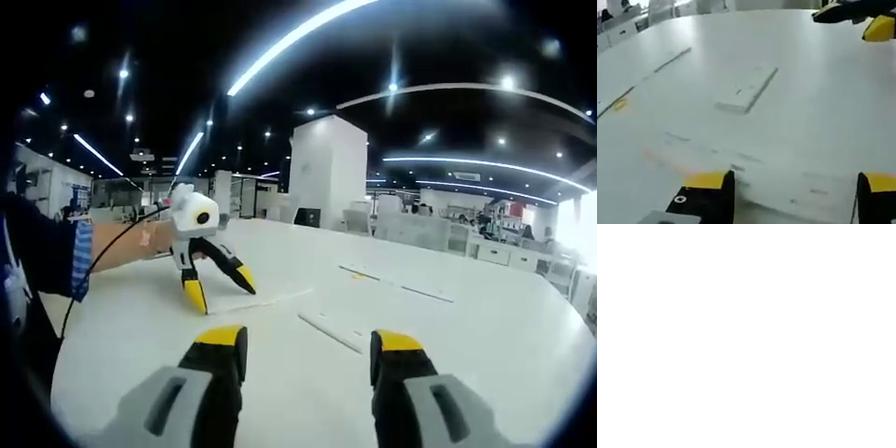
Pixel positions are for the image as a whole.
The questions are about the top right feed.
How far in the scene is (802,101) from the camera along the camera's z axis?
20.3 cm

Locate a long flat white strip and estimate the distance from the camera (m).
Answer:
(768, 179), 0.135 m

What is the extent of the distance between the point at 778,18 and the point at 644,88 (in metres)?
0.481

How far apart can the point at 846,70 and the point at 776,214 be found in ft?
0.721

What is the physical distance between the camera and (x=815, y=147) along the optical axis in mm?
150

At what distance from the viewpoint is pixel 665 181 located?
150mm

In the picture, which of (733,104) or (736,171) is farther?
(733,104)

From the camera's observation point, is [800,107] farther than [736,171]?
Yes

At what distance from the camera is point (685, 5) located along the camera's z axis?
2808 millimetres

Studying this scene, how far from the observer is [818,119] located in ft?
0.577

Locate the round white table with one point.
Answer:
(888, 107)

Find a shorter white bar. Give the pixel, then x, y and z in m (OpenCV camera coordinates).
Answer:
(745, 88), at (-0.001, -0.029, 0.246)

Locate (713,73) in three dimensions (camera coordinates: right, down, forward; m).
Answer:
(-0.054, -0.060, 0.307)

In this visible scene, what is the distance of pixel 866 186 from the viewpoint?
0.089 metres

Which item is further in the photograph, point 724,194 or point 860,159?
point 860,159

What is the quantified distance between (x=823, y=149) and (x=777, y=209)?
63 millimetres

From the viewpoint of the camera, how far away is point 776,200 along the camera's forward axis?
12.0 centimetres

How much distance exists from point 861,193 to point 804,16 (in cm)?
64.3

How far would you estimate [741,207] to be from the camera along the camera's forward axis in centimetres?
12.1

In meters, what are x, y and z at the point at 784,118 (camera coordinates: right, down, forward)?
(0.037, 0.006, 0.187)
